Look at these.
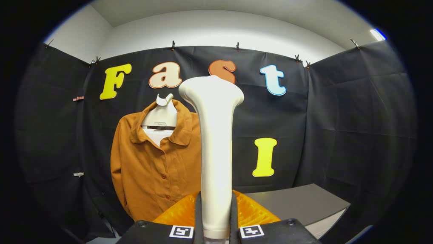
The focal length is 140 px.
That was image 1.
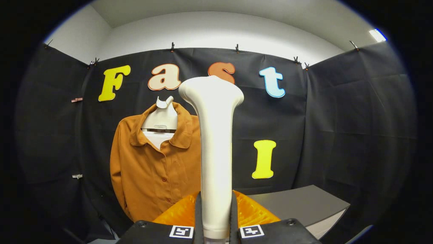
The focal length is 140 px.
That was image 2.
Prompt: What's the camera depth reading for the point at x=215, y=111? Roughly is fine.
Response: ~129 millimeters

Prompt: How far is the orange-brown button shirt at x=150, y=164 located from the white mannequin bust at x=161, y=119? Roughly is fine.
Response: ~184 millimeters

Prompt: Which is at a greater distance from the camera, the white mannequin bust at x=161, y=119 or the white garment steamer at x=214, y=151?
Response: the white mannequin bust

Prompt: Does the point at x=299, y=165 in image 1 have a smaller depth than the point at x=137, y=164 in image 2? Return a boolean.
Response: false

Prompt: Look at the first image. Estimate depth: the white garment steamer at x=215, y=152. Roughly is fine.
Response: ~117 millimeters

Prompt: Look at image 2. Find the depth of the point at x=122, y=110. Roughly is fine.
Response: ~798 millimeters

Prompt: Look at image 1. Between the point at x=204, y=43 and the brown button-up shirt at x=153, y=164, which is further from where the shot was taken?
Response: the point at x=204, y=43

